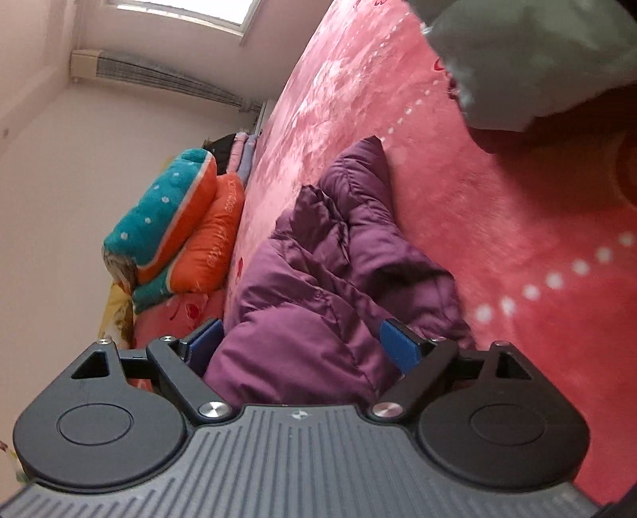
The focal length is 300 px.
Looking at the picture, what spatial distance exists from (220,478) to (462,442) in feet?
0.151

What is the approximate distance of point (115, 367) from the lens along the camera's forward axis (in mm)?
67

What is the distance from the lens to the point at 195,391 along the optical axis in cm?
6.6

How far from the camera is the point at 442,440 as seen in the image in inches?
1.91

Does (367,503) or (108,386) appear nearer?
(367,503)

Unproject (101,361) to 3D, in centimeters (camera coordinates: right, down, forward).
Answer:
(-7.2, 2.9, 7.4)

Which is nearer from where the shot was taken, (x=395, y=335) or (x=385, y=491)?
(x=385, y=491)

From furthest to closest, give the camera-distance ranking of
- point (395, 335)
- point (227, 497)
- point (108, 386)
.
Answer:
point (395, 335), point (108, 386), point (227, 497)

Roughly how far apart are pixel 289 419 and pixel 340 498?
23mm

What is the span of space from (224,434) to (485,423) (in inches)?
2.17

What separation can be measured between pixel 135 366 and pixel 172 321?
3.052 feet

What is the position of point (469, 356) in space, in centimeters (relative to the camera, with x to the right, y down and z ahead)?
(5.0, 2.9, 8.9)

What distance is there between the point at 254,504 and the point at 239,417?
0.079 ft

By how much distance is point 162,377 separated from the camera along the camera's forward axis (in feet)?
0.238

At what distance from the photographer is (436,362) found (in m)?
0.082

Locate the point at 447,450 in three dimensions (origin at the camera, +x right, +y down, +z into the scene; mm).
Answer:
(24, 34, 45)

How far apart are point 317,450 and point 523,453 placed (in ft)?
0.137

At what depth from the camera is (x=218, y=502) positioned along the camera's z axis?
0.035 m

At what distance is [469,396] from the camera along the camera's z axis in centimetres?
6.0

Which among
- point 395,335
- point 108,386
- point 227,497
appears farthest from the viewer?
point 395,335

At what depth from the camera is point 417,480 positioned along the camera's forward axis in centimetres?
4.1

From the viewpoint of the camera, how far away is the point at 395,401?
0.214 feet
